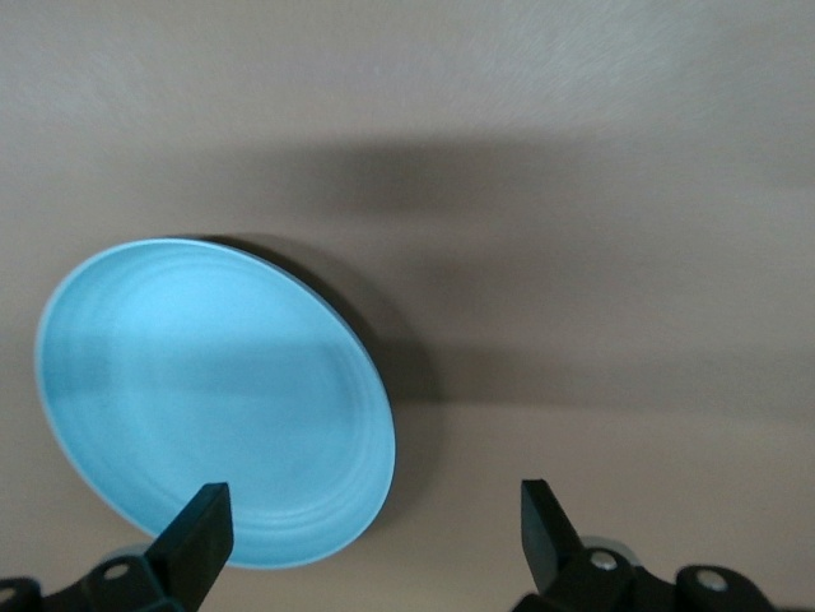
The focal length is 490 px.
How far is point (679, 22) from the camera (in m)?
0.176
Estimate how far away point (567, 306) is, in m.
0.222
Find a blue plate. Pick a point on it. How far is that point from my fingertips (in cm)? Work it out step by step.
Where the fingertips would meet: pixel (378, 487), depth: about 16.4 cm
Blue plate: pixel (194, 366), depth: about 27.1 cm
Forward = object depth - fingertip depth = 27.1 - 16.4 = 10.7 cm
Right of the fingertips: about -10.9 cm
Down from the fingertips: about -2.7 cm
Distance = sqrt(forward^2 + right^2 + down^2) = sqrt(10.7^2 + (-10.9)^2 + (-2.7)^2) = 15.5 cm
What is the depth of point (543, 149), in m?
0.200
